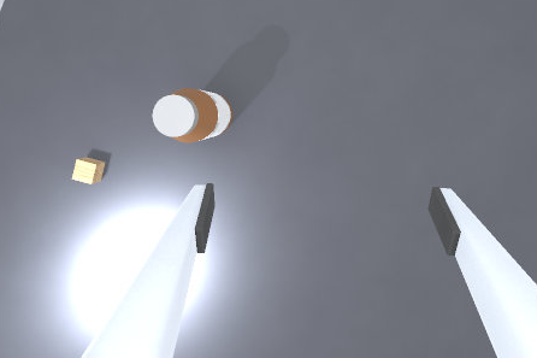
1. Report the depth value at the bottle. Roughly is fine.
32 cm
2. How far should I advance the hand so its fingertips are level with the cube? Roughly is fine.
26 cm
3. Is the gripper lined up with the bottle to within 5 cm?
nope
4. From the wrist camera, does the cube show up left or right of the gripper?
left
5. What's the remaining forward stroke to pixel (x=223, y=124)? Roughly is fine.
25 cm
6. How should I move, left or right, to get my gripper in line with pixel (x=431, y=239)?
right
